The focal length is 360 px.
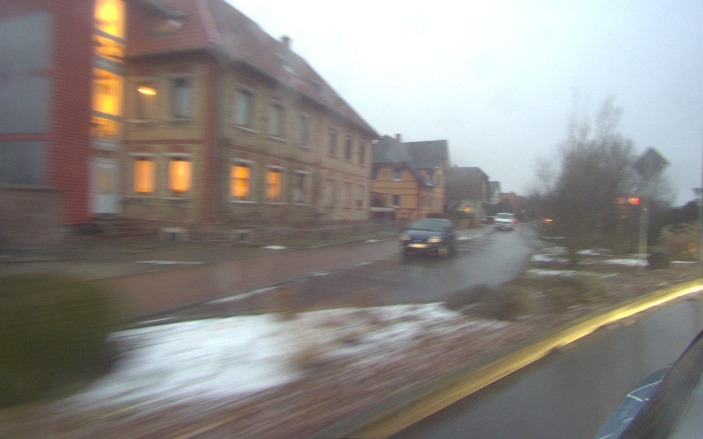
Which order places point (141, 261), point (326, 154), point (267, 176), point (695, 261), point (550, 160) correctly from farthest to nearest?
1. point (326, 154)
2. point (267, 176)
3. point (695, 261)
4. point (550, 160)
5. point (141, 261)

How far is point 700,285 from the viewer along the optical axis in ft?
25.2

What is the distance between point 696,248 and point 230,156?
1717 cm

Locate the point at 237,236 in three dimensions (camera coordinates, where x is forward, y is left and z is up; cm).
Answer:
(1507, 456, -84)

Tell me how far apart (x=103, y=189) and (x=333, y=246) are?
375 inches

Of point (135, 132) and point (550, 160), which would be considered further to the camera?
point (135, 132)

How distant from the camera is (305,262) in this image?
10.3m

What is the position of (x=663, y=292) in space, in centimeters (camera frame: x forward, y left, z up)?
(641, -559, -132)

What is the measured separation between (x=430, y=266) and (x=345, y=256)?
278cm

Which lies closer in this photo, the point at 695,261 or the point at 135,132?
the point at 695,261

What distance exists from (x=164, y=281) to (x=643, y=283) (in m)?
9.46

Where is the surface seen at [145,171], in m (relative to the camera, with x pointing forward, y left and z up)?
(15.59, 8.64, 1.81)

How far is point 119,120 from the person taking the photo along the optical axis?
15051 millimetres

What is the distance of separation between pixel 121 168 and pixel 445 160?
37.7 meters

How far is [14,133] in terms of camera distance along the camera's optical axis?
13.7 meters

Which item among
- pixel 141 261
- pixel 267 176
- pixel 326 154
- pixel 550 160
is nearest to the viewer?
pixel 141 261

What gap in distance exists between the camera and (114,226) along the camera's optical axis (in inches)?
544

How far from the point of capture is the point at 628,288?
273 inches

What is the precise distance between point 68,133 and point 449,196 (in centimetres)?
4479

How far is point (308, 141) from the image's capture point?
19836mm

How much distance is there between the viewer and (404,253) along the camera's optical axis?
1367cm

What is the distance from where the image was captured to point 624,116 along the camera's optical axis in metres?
9.74

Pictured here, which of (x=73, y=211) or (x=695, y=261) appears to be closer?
(x=695, y=261)
